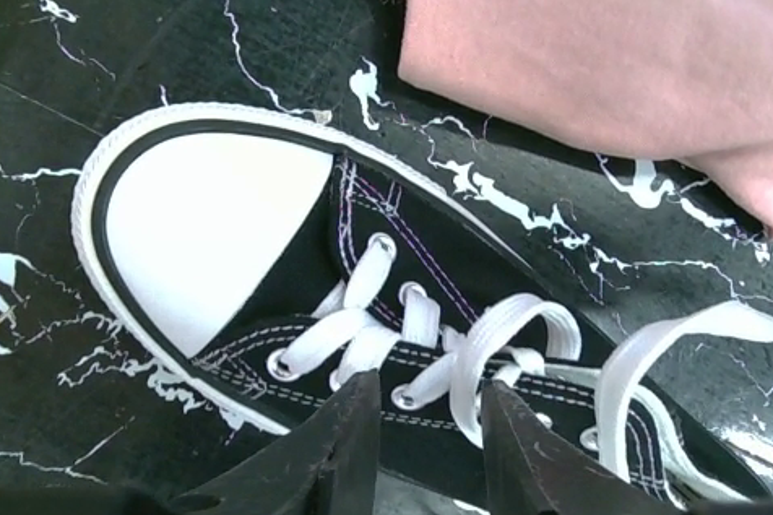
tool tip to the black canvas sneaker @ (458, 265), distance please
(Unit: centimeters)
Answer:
about 5.5 centimetres
